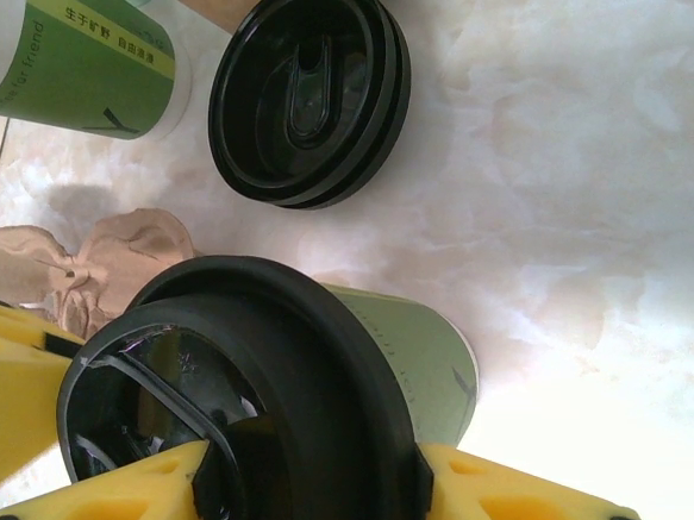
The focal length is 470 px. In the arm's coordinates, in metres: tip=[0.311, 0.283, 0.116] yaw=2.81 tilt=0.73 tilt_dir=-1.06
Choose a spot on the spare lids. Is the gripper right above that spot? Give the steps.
Spare lids: at (307, 101)
Where the gripper would land: (316, 467)
Error right in the picture ≈ -0.059 m
Error up in the picture ≈ 0.115 m
Picture right, in the arm's axes = (cos(yaw), sin(yaw)) = (cos(2.81), sin(2.81)) = (-0.946, 0.326)
Picture up, in the arm's axes = (-sin(yaw), cos(yaw)) = (-0.326, -0.946)
Move = error right × picture right + error up × picture up = -0.059 × (-0.946, 0.326) + 0.115 × (-0.326, -0.946) = (0.018, -0.128) m
New position = tip + move = (0.311, 0.283) + (0.018, -0.128) = (0.329, 0.155) m
Length of the move = √(0.018² + (-0.128)²) = 0.129 m
Lined up (within 0.02 m)? 0.129 ≥ 0.02, so no
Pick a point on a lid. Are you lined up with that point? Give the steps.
Lid: at (325, 357)
Where the gripper would land: (316, 467)
Error right in the picture ≈ 0.005 m
Error up in the picture ≈ 0.022 m
Picture right, in the arm's axes = (cos(yaw), sin(yaw)) = (cos(2.81), sin(2.81)) = (-0.946, 0.326)
Picture up, in the arm's axes = (-sin(yaw), cos(yaw)) = (-0.326, -0.946)
Move = error right × picture right + error up × picture up = 0.005 × (-0.946, 0.326) + 0.022 × (-0.326, -0.946) = (-0.012, -0.019) m
New position = tip + move = (0.311, 0.283) + (-0.012, -0.019) = (0.299, 0.264) m
Length of the move = √((-0.012)² + (-0.019)²) = 0.022 m
Lined up (within 0.02 m)? 0.022 ≥ 0.02, so no
